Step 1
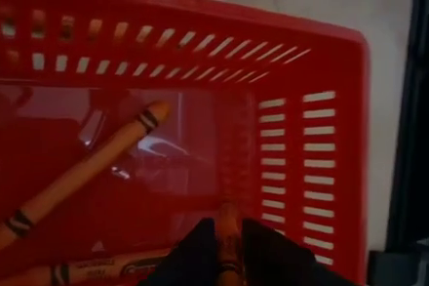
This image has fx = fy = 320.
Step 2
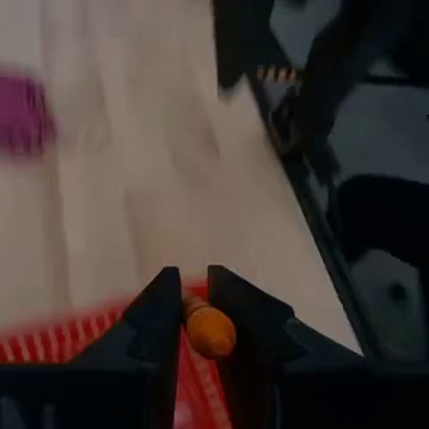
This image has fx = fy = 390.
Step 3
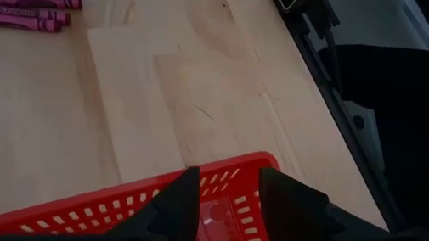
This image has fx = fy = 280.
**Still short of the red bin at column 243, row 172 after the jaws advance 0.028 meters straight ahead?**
Yes.

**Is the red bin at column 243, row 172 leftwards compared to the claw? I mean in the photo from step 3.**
No.

